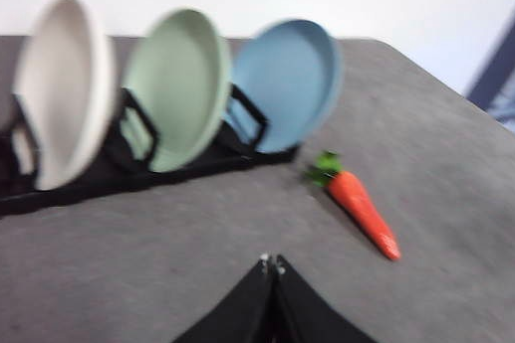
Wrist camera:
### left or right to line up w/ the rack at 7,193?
For the rack at 7,193, it's left.

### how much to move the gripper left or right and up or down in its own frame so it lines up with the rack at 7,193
It's 26.9 centimeters left and 10.3 centimeters down.

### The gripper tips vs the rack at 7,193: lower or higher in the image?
The gripper tips are lower in the image.

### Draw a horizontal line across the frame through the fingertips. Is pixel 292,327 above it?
No.

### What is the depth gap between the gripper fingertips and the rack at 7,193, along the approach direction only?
Around 31.3 centimeters forward.

